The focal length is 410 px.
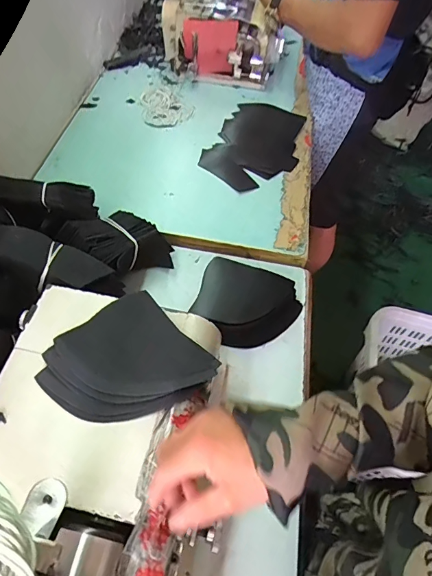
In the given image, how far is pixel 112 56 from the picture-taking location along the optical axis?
1.03 metres

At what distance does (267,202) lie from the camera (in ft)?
2.54

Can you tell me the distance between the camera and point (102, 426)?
0.40 meters

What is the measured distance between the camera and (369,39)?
0.69m

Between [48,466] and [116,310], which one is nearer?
[48,466]

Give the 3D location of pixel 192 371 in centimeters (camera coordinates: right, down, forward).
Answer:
(-2.5, 8.6, 42.2)

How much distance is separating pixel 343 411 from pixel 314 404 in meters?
0.02

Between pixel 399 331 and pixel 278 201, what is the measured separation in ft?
2.29

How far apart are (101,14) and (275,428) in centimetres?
101.1

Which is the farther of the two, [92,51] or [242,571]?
[92,51]

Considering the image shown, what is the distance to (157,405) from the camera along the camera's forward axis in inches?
16.12

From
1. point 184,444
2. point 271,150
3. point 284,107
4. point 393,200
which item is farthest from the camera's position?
point 393,200

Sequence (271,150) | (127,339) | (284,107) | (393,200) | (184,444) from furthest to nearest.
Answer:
(393,200) → (284,107) → (271,150) → (127,339) → (184,444)

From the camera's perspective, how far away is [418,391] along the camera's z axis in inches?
13.30

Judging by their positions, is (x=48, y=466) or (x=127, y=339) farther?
(x=127, y=339)

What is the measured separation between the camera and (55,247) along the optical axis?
526 millimetres

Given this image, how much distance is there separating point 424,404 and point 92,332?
0.32 meters

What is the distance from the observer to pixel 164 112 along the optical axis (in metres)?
0.90

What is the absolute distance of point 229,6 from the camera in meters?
0.94

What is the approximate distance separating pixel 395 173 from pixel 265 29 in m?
1.47

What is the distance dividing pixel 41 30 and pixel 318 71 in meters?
0.59

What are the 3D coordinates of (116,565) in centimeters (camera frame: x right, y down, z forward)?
(-8.2, 22.7, 33.3)

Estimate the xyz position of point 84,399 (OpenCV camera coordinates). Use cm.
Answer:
(-13.1, 11.1, 40.0)
